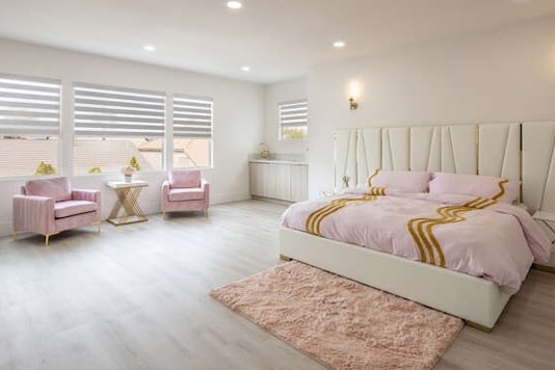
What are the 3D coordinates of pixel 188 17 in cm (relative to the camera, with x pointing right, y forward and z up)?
(-98, 389, 185)

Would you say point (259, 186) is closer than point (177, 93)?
No

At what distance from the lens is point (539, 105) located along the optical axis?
377 cm

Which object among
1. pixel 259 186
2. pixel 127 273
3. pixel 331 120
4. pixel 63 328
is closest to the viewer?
pixel 63 328

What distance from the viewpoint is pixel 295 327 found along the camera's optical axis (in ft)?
7.53

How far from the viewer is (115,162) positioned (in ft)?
19.8

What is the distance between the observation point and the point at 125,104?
601 cm

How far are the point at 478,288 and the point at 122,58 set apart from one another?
5.97m

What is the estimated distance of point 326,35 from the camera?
4.45m

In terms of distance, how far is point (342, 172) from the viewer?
5.56 metres

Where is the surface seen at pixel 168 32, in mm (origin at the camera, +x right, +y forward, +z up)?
(-1360, 4430, 1911)

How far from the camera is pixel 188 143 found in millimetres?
7040

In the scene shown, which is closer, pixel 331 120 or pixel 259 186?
pixel 331 120

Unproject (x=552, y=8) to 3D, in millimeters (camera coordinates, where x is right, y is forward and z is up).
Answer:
(2841, 3494, 1817)

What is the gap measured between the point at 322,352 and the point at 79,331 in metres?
1.64

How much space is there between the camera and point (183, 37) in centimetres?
464

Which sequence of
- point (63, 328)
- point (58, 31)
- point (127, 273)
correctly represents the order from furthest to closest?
point (58, 31)
point (127, 273)
point (63, 328)

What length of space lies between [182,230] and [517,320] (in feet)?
13.8

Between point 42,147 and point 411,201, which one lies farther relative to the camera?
point 42,147

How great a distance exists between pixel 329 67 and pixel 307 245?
11.7 feet

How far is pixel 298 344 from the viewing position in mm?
2105

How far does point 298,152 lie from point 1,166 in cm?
502

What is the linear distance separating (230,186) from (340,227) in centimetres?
484
